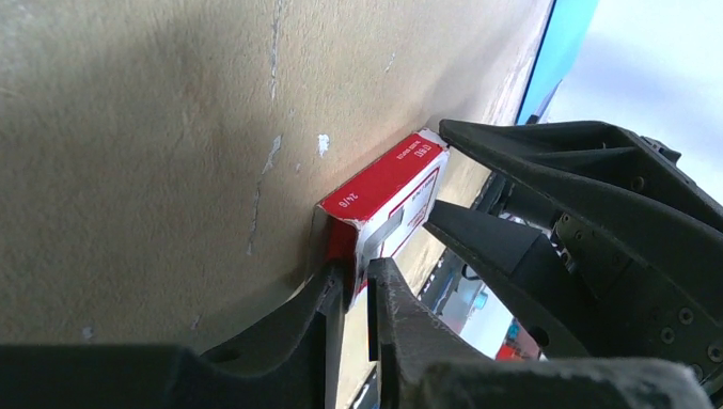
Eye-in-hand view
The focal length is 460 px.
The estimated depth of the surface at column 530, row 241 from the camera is 21.1 centimetres.
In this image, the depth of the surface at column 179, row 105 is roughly 7.5 centimetres.
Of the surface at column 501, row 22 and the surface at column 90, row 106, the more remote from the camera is the surface at column 501, row 22.
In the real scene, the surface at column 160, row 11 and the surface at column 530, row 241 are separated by 18.6 centimetres, point to point.
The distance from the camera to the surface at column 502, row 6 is 22.9 centimetres.
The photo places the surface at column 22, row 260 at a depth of 6.3 centimetres.
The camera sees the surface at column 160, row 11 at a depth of 6.5 centimetres.
